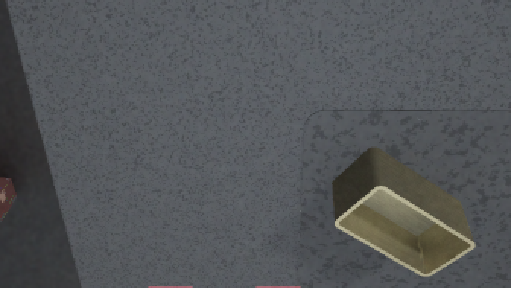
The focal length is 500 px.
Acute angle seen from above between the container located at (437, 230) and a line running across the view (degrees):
35
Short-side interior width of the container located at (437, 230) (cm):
3
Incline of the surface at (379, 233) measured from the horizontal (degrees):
90
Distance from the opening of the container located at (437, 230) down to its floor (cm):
3
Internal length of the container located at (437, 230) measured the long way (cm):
7
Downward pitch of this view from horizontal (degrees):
54
